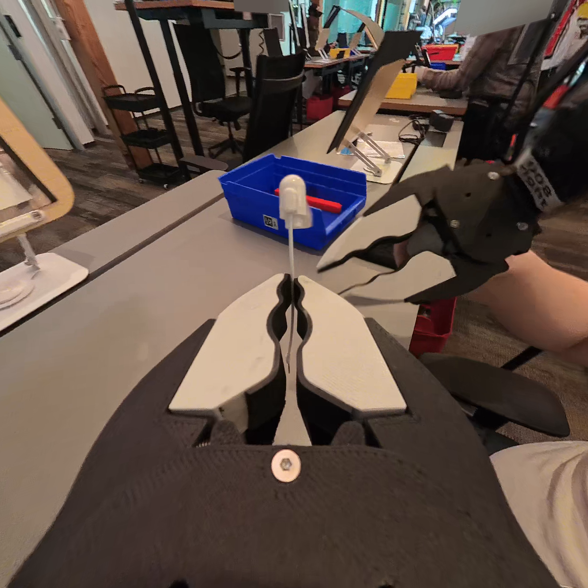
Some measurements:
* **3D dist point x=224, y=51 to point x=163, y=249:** 6.486m.
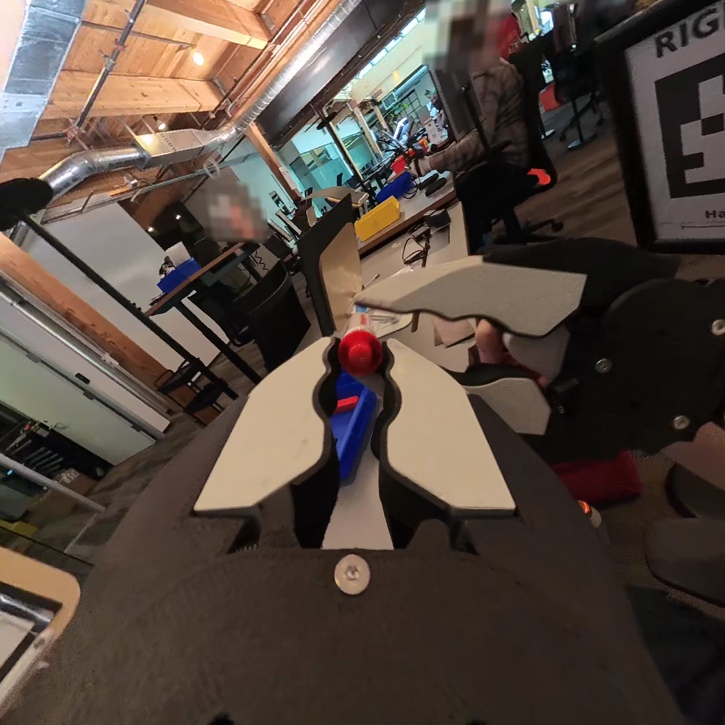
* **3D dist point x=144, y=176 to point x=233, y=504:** 6.545m.
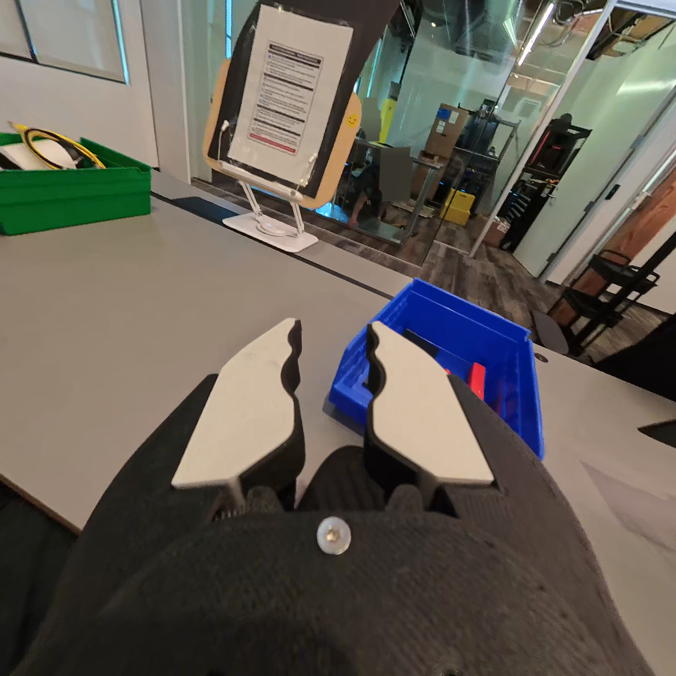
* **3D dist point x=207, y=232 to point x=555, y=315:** 2.830m.
